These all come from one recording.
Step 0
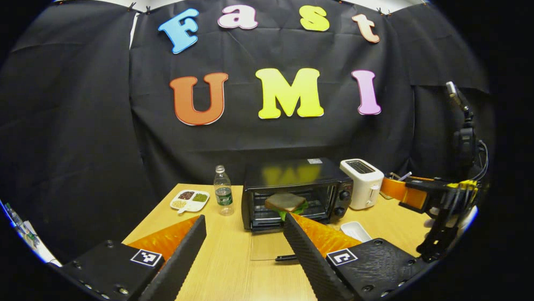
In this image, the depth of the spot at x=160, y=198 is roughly 88 cm.
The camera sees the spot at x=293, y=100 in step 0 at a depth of 83 cm.
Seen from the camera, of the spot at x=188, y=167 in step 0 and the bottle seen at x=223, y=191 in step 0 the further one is the spot at x=188, y=167 in step 0.
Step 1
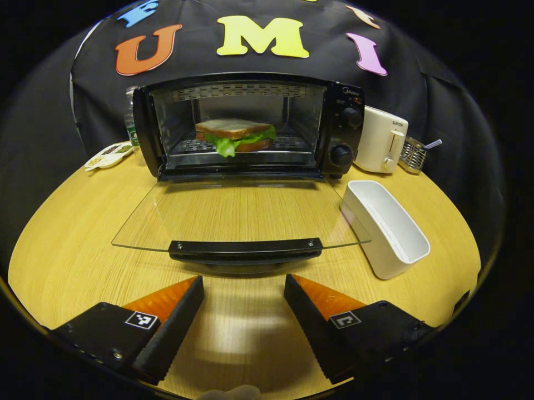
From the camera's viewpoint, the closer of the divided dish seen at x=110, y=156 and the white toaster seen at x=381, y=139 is the white toaster.
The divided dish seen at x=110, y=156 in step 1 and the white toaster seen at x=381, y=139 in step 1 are 65 cm apart.
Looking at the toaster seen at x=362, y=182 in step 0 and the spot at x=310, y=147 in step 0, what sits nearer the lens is the toaster seen at x=362, y=182 in step 0.
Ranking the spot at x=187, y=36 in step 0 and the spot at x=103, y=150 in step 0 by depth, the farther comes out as the spot at x=187, y=36 in step 0.
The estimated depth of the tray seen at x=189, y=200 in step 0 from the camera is 62 cm.
